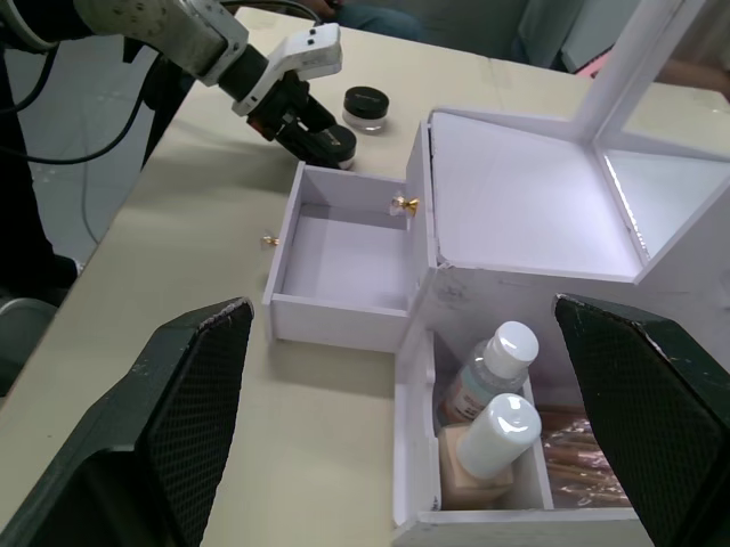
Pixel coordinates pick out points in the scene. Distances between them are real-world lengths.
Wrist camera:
est. distance the spot at pixel (x=27, y=312) to the spot at pixel (x=453, y=386) ... 414 mm
farther one between the spot at pixel (x=453, y=386) and the spot at pixel (x=550, y=158) ... the spot at pixel (x=550, y=158)
Distance (the spot at pixel (x=686, y=286), the spot at pixel (x=518, y=388)) ... 110 mm
depth order the spot at pixel (x=27, y=312) vs the spot at pixel (x=472, y=218) - farther ... the spot at pixel (x=27, y=312)
the spot at pixel (x=594, y=203) or the spot at pixel (x=686, y=286) farther away ... the spot at pixel (x=594, y=203)
the spot at pixel (x=518, y=388) depth value ... 232 mm
